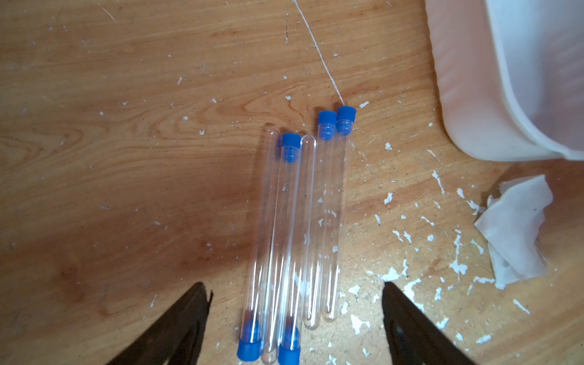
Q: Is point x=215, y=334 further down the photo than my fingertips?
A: Yes.
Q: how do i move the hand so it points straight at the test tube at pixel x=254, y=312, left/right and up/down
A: Move 3.2 centimetres to the left and 7.0 centimetres down.
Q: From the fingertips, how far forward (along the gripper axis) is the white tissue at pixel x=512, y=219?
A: 9.1 centimetres.
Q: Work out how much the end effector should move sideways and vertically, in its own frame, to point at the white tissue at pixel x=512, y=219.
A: To line the gripper up with the white tissue at pixel x=512, y=219 in its own frame, it should move 20.3 centimetres to the right and 3.2 centimetres down.
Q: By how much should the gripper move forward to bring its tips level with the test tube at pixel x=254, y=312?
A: Close to 3.4 centimetres.
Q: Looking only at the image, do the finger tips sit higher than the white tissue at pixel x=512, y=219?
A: No.
